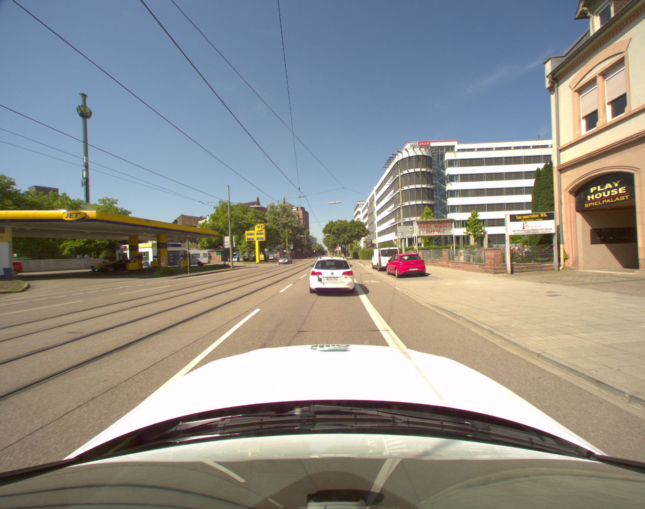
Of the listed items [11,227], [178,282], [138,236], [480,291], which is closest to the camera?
[480,291]

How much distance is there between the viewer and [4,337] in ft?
16.7

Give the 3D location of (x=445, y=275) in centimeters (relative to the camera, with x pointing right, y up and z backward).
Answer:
(653, -119, -1332)

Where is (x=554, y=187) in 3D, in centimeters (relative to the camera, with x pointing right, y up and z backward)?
(1117, 318, -1187)

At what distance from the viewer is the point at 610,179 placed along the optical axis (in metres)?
9.58

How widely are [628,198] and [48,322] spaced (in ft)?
61.2

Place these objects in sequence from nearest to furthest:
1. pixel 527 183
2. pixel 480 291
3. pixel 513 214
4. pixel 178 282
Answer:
pixel 480 291, pixel 513 214, pixel 527 183, pixel 178 282

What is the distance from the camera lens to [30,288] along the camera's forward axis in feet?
49.0

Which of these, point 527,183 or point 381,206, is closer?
point 527,183

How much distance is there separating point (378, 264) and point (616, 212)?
1342cm

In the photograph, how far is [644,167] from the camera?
8.37 meters

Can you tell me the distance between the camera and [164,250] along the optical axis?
32.5 m

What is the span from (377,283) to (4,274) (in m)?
28.4

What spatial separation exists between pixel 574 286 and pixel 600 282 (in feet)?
3.50

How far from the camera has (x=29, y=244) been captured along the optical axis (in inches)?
1749

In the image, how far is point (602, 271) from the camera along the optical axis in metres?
9.59

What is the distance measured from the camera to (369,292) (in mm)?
9386

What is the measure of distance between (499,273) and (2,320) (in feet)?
60.5

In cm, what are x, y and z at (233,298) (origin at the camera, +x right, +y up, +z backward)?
(-343, -164, -886)

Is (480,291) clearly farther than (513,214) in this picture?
No

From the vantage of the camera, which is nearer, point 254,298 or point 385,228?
point 254,298

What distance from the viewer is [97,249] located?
1933 inches

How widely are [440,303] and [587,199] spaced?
31.6 feet
